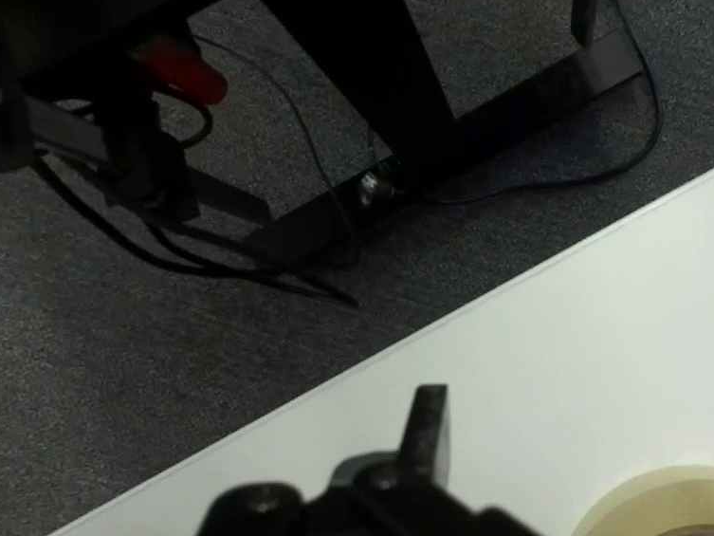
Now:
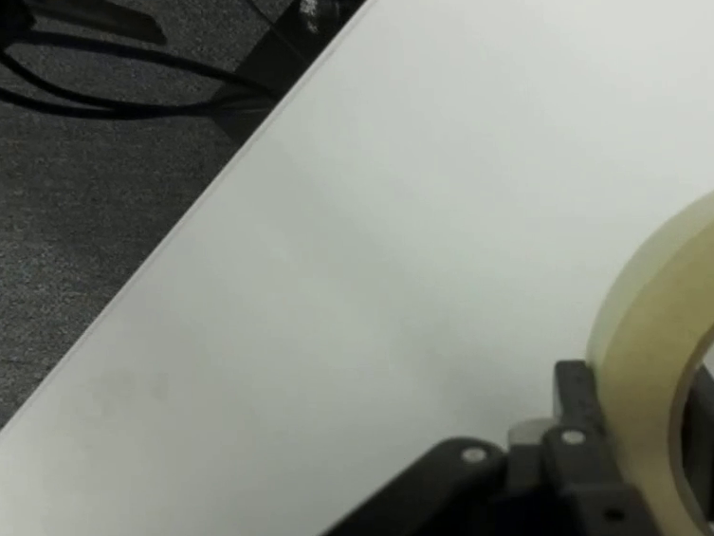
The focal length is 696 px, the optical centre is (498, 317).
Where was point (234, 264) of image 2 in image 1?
[300, 466]
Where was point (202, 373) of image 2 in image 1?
out of view
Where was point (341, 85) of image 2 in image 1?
[442, 351]
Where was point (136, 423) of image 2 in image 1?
out of view
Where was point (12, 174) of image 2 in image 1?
[37, 240]
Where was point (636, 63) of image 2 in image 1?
[681, 404]
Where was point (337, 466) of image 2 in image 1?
out of view
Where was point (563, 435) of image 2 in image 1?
on the gripper
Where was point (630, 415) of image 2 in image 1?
out of view
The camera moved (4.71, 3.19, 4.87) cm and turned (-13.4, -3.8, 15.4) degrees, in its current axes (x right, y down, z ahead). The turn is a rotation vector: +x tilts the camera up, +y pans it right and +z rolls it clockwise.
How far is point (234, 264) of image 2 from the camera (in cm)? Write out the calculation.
Same point in image 1: (300, 466)
Lens distortion: small
Without the rotation = (300, 466) rotated by (13.4, 3.8, -15.4) degrees = (377, 341)
Shift in x = 377 - 234 = 143 px
Pixels from centre = 377 - 498 = -121 px
Depth = (focal length · move right - pixels from centre · move ahead) / shift = (696 · 4.71 - (-121) · 4.87) / 143 = (3278.16 - (-589.27)) / 143 = 3867.43 / 143 = 27.0 cm
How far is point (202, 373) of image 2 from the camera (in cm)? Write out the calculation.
Same point in image 1: out of view, so can't triangulate
Depth by eye ≈ 28.6 cm
